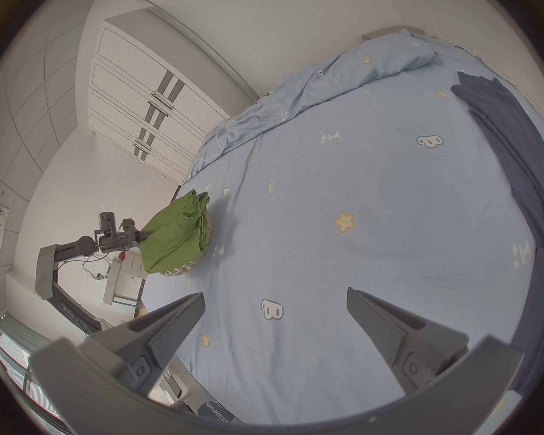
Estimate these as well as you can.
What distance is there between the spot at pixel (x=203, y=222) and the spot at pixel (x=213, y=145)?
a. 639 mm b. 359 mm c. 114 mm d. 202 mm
a. 639 mm
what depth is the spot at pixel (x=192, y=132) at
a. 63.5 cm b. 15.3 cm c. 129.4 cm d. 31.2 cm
c. 129.4 cm
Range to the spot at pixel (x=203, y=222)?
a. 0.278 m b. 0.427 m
b. 0.427 m
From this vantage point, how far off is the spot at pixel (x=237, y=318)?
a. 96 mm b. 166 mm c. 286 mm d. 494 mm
c. 286 mm
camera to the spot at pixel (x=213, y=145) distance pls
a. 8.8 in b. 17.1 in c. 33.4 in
c. 33.4 in
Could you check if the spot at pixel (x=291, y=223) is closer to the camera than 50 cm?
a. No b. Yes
b. Yes
